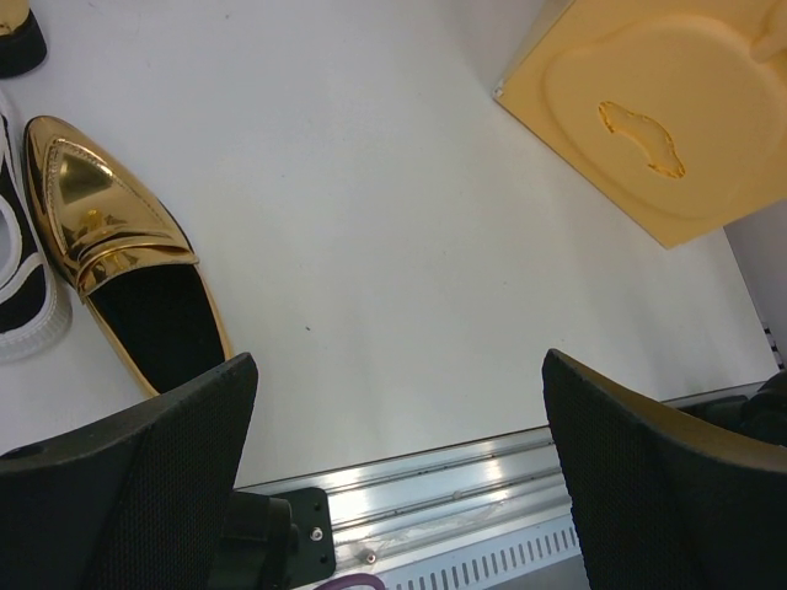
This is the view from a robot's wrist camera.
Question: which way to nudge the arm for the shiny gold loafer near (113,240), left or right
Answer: left

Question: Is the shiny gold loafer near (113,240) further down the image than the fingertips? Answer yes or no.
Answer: no

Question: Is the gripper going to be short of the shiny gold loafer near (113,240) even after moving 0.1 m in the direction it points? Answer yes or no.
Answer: yes

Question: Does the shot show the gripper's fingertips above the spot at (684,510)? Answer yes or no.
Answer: yes

